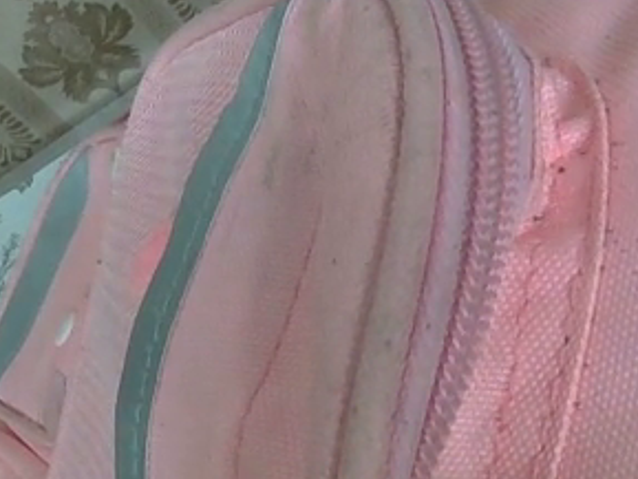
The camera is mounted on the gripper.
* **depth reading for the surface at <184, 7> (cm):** 49.1
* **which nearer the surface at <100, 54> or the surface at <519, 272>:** surface at <519, 272>
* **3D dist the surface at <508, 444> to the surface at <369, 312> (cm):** 2.1
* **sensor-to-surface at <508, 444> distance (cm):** 9.0
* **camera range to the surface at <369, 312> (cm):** 9.0
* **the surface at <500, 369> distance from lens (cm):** 9.3
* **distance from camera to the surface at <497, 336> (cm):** 9.4
